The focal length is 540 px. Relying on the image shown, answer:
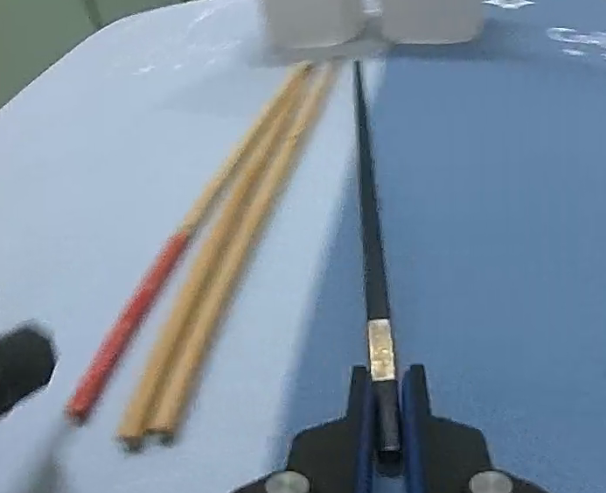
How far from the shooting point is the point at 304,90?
28.5 cm

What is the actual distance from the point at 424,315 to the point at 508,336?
26 mm

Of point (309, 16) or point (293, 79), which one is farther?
point (309, 16)

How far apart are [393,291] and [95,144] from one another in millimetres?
210

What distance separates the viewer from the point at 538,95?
0.792 feet

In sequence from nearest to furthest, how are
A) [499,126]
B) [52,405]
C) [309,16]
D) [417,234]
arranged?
[52,405], [417,234], [499,126], [309,16]

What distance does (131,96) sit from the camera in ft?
1.103

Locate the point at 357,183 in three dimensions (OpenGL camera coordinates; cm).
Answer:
(2.1, 2.5, -21.1)

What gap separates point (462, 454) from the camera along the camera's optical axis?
0.280 ft

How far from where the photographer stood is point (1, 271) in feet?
0.720

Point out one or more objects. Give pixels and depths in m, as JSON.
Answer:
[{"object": "black chopstick", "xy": [371, 241], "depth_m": 0.172}]

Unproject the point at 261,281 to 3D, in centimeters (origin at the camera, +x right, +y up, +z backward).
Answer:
(-1.4, -1.2, -18.0)

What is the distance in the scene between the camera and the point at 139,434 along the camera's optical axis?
0.138m

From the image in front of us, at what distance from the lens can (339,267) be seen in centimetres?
17.8

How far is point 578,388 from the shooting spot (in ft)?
0.410

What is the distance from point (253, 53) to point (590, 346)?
0.953 ft

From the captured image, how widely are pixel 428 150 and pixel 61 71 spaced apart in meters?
0.363

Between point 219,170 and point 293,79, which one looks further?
point 293,79
